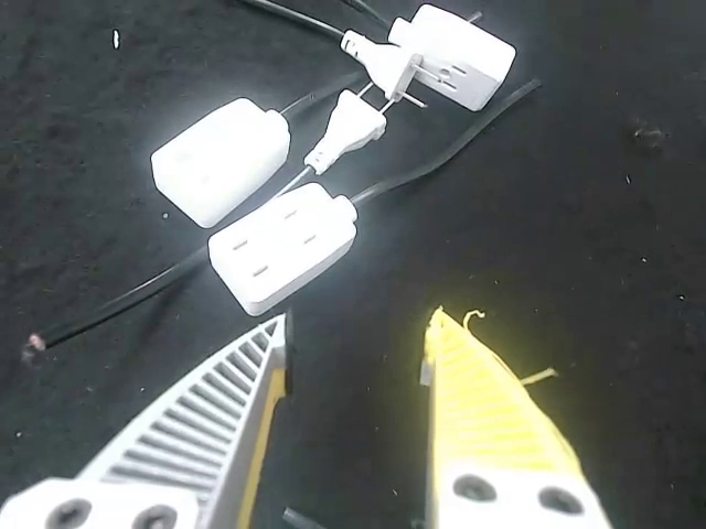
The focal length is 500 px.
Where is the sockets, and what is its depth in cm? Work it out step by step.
Location: (281, 249)
Endpoints: (224, 283), (349, 200)
Size in the image = sqrt((349 - 224)^2 + (283 - 200)^2) = 150 px
Real size: about 5.7 cm
Distance from the camera = focal length * real size / size in the image = 500 * 5.7 / 150 = 19.0 cm
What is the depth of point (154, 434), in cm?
8.5
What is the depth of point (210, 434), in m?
0.09
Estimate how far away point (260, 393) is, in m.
0.10
